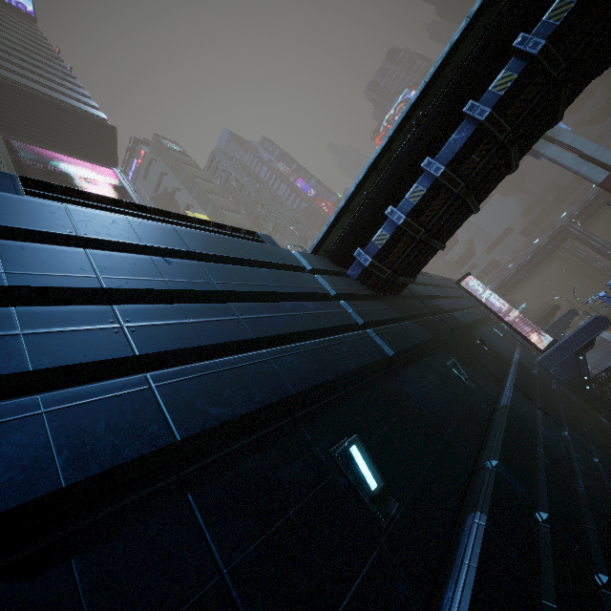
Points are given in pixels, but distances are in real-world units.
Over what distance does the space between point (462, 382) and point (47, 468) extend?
8441mm

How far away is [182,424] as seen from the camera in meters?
2.59

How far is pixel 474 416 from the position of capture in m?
6.73

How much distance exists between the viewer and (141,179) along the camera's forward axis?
67.1 meters

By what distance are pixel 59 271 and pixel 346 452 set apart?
11.8ft

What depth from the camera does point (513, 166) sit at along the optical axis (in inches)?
314

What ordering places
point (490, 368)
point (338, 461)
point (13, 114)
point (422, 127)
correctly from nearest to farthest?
1. point (338, 461)
2. point (422, 127)
3. point (490, 368)
4. point (13, 114)

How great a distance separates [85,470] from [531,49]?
371 inches

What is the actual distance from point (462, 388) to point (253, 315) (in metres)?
6.03

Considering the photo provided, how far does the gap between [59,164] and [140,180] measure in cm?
1844

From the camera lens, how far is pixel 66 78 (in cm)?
3494

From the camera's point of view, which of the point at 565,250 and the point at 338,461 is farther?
the point at 565,250

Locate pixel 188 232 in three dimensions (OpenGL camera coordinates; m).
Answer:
(-2.02, 1.26, -5.28)

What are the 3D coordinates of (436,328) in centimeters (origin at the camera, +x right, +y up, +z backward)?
(423, -75, -985)

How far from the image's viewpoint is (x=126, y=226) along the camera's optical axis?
14.3 ft

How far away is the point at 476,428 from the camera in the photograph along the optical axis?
6.37 metres

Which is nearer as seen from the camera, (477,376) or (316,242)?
(316,242)

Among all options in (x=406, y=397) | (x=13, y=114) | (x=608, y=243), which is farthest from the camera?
(x=608, y=243)

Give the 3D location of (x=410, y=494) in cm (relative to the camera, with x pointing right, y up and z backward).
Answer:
(132, -235, -381)

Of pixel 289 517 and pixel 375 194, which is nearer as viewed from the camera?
pixel 289 517

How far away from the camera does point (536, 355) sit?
18.3 meters

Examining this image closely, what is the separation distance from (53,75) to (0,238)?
4653cm

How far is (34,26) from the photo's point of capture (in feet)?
151
